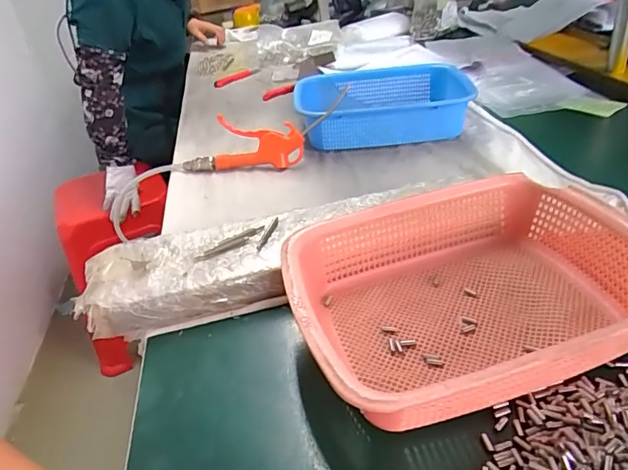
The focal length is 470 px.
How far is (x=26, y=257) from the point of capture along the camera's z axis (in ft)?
5.184

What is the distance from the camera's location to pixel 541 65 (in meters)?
0.982

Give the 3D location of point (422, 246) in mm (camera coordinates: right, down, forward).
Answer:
(115, 12, 495)

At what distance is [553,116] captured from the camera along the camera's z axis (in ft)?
2.670

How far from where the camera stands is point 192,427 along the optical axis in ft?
1.208

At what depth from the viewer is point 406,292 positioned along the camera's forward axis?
0.467 metres

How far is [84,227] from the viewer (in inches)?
47.24

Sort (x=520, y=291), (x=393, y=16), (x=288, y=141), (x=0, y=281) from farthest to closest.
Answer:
(x=0, y=281)
(x=393, y=16)
(x=288, y=141)
(x=520, y=291)

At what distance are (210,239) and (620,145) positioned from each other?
0.682 m

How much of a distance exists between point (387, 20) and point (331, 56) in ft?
1.118

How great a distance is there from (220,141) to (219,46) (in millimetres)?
734

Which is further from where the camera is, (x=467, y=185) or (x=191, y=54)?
(x=191, y=54)

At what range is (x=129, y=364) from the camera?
1.349 m

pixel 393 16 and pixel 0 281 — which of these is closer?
pixel 393 16

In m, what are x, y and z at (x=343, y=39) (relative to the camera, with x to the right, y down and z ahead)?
(0.079, -0.518, 1.241)

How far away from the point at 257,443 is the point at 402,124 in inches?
20.64

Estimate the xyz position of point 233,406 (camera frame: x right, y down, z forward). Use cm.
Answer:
(-6.6, 14.0, 38.3)

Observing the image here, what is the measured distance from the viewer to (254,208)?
0.645 meters

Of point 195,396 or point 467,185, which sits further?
point 467,185

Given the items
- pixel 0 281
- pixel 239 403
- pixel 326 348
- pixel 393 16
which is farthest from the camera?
pixel 0 281

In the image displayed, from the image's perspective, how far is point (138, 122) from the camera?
4.274 feet

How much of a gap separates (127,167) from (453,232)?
92.0 centimetres

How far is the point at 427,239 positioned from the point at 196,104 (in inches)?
27.72
